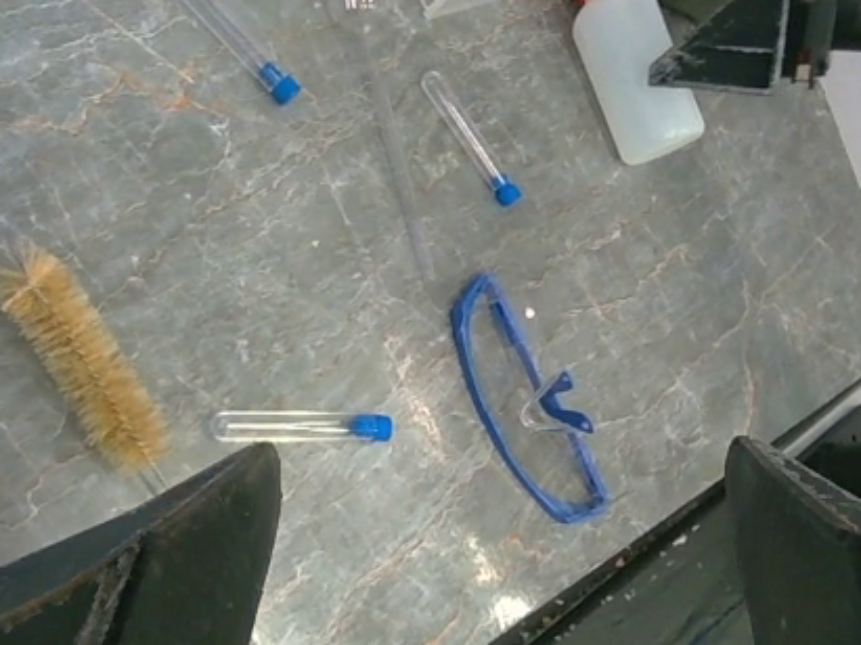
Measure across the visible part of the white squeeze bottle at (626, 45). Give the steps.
Actual span ~ 5.8 cm
Opposite edges: (587, 71), (665, 22)
Apparent span = sqrt((665 - 587)**2 + (71 - 22)**2) = 92 px
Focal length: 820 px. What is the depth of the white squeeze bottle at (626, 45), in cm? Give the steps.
Depth = focal length * actual span / apparent span = 820 * 5.8 / 92 = 51.7 cm
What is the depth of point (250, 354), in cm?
36.9
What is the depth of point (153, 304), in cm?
34.7
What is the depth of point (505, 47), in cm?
51.7
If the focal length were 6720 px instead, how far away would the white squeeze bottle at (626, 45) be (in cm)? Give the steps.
Depth = focal length * actual span / apparent span = 6720 * 5.8 / 92 = 423.7 cm
